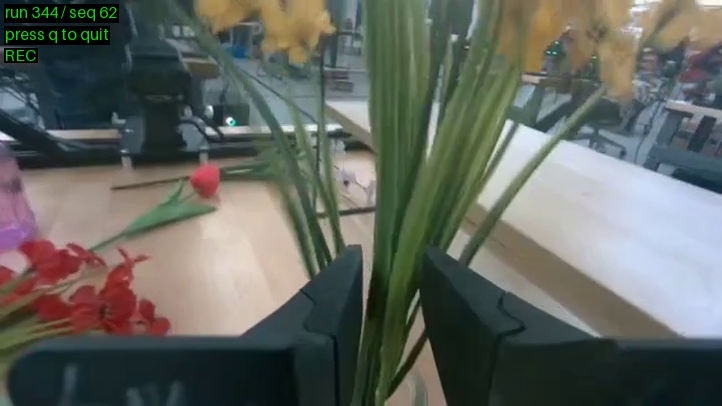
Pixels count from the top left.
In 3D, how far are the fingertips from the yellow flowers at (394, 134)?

About 4 cm

